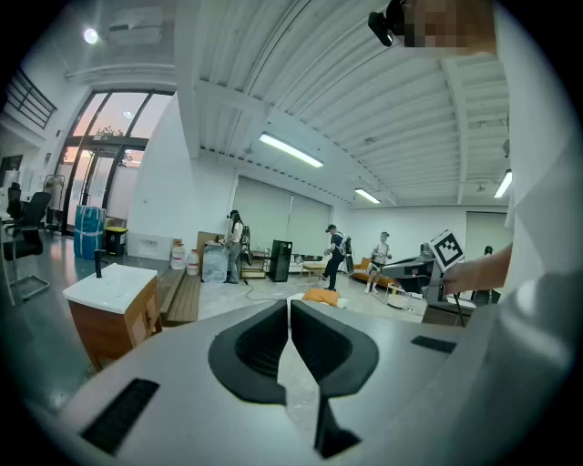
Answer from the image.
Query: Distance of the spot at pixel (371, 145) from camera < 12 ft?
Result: Yes.
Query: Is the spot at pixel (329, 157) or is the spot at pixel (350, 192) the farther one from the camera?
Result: The spot at pixel (350, 192).
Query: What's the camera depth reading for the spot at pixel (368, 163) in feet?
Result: Around 7.9 ft.
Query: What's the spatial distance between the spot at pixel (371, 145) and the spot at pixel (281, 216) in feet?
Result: Around 9.3 ft.
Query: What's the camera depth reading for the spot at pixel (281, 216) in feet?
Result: Around 13.1 ft.
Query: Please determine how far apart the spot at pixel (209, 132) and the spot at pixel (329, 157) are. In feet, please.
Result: Around 7.9 ft.
